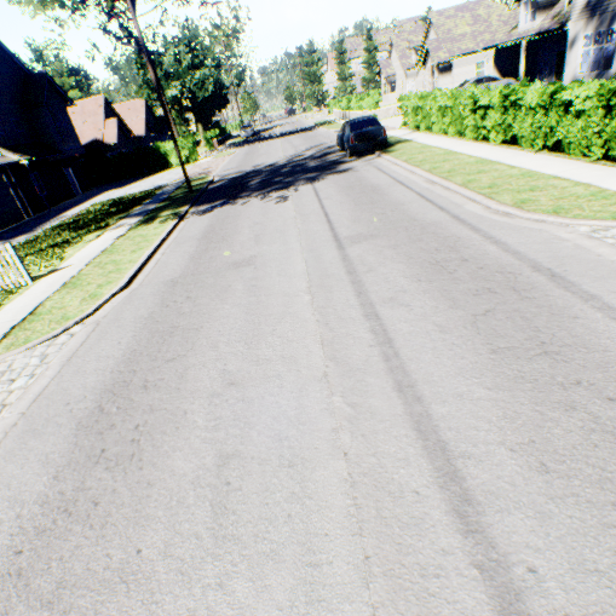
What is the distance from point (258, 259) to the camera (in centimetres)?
921

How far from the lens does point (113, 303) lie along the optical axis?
8.46 m

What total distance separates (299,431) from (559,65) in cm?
3375

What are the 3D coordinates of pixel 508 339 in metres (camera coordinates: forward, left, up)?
(4.81, -2.42, -0.39)

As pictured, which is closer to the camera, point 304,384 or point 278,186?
point 304,384

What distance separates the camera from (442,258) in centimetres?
725

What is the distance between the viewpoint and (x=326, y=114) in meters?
63.6

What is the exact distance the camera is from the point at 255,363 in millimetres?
5339

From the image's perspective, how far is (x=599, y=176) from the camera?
9.41 metres

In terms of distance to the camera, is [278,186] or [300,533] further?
[278,186]

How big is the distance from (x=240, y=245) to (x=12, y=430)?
6.86 meters

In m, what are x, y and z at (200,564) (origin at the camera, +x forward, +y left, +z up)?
(2.97, 0.87, -2.06)

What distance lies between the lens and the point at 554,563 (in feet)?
8.59

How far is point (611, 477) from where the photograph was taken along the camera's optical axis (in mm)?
3081

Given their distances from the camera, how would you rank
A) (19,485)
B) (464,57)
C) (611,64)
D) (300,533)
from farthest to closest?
(464,57) → (611,64) → (19,485) → (300,533)

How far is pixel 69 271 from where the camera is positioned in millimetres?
11254

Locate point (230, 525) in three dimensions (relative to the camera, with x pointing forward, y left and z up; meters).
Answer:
(3.23, 0.67, -1.88)

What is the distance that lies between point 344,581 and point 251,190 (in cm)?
1683

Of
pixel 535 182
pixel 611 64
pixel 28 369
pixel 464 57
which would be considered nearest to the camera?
pixel 28 369

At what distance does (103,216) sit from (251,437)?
750 inches

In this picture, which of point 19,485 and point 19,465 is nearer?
point 19,485

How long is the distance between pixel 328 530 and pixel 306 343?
9.30 feet

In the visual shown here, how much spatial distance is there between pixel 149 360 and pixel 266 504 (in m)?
3.49
